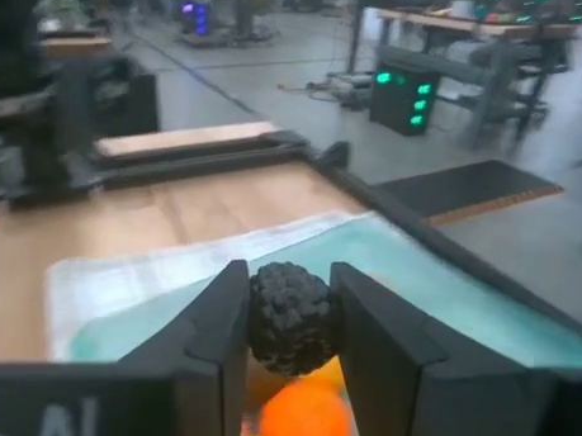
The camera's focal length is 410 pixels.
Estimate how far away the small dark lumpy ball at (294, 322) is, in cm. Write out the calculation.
True size ≈ 2.6 cm
Edges: (294, 264), (294, 375)
Size in the image = 375 - 264 = 111 px
Depth = focal length * true size / size in the image = 410 * 2.6 / 111 = 9.6 cm
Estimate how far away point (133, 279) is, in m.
0.378
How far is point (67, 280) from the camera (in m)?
0.365
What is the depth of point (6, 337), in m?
0.320
